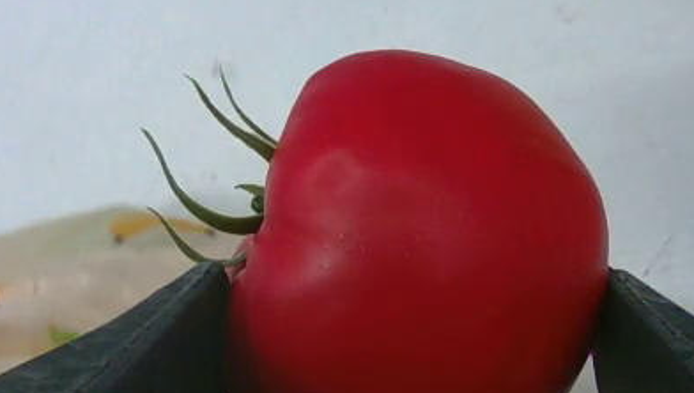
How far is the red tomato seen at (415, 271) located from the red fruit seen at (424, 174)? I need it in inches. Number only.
0.6
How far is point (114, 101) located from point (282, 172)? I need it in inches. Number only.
15.8
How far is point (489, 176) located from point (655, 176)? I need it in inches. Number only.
10.0
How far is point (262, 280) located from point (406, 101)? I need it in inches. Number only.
1.5
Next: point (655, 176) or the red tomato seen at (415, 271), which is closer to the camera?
red tomato seen at (415, 271)
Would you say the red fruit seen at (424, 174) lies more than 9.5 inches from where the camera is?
No.
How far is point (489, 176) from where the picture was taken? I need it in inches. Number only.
4.7
